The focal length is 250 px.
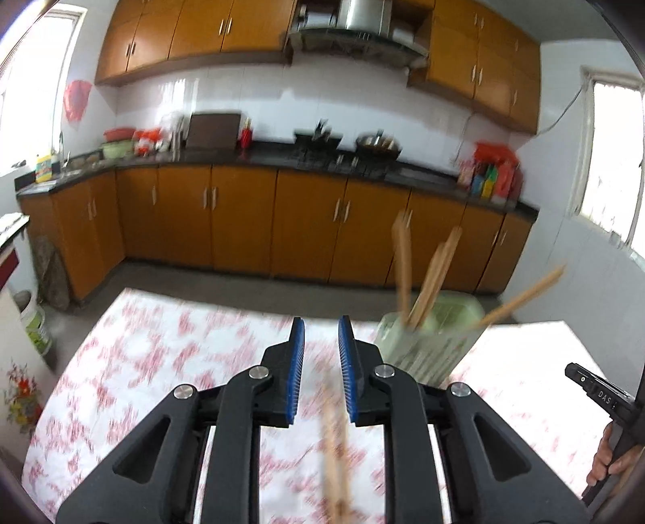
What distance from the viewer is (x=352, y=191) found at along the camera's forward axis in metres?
1.321

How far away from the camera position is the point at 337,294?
1.588 meters

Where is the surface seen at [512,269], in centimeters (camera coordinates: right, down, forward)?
(158.6, 5.8, 161.7)

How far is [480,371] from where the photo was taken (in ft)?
1.170

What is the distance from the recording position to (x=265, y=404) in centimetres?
6.7

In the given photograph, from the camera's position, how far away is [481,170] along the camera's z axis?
1.663m

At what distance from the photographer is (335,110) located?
1574 mm

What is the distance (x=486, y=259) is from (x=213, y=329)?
1843 millimetres

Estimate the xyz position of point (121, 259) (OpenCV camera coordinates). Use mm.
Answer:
(-1456, -19, 1383)

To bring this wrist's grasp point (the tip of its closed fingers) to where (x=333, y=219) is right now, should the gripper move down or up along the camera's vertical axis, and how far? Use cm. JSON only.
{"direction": "up", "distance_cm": 27.8}

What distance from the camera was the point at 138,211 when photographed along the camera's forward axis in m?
1.285

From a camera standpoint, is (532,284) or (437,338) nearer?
(437,338)

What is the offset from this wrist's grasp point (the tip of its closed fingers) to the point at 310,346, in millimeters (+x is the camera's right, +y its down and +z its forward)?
(-18, 99, 248)

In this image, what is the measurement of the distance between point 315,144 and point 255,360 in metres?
1.326

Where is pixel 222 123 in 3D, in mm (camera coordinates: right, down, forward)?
(-727, -1020, 1519)

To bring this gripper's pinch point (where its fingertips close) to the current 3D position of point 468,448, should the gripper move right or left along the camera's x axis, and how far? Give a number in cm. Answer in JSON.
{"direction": "right", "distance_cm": 3.9}

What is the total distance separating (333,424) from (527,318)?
1.979 meters

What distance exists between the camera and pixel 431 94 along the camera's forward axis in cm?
146.8

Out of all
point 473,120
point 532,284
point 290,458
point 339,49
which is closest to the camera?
point 290,458

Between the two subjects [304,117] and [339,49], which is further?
[304,117]

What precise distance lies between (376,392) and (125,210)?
6.045 feet

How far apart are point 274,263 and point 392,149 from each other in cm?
102.4

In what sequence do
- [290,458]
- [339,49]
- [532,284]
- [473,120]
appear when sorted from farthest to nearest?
[473,120]
[532,284]
[339,49]
[290,458]

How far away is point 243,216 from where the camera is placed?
136.0 centimetres

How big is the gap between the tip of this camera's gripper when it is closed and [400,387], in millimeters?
66

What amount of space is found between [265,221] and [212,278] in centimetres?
54.4

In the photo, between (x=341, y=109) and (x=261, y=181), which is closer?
(x=261, y=181)
